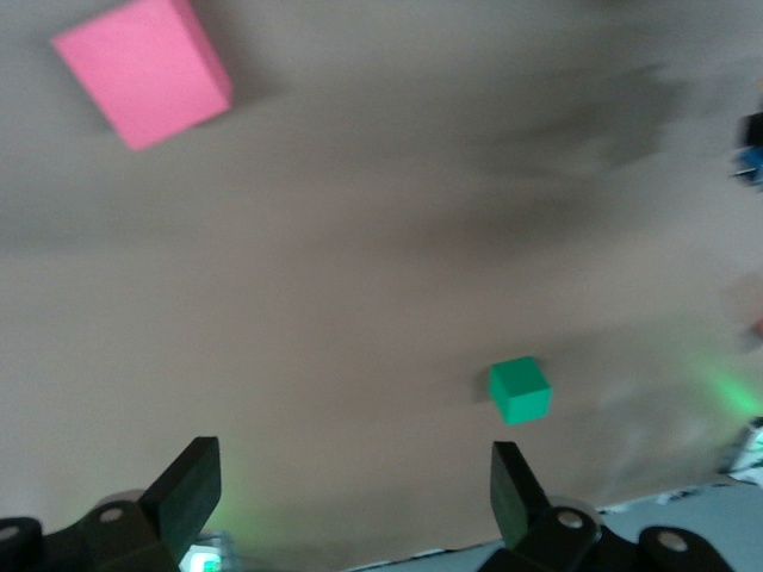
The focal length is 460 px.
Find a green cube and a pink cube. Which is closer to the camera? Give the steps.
Green cube: pixel (521, 389), depth ≈ 50.1 cm
Pink cube: pixel (144, 70), depth ≈ 23.1 cm
Comparison: 23.1 < 50.1
Closer: pink cube
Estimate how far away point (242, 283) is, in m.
0.387
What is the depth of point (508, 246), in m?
0.430
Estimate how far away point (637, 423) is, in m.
0.689
